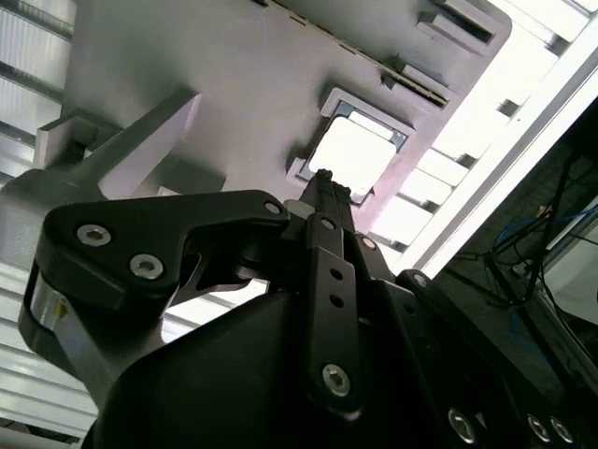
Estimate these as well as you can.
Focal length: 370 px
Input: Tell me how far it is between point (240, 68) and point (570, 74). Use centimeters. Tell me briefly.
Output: Straight line: 19.5 centimeters.
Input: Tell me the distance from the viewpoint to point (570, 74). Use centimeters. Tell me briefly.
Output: About 21.7 centimeters.
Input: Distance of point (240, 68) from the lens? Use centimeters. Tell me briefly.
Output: Estimated at 21.5 centimeters.
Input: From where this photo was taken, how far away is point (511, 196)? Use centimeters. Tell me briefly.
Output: 118.2 centimeters or so.
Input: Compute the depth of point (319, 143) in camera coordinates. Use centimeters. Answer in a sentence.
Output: It's about 22.4 centimeters away.
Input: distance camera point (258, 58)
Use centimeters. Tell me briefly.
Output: 21.2 centimeters or so.
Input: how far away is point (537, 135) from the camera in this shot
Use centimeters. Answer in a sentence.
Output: It's about 23.7 centimeters away.
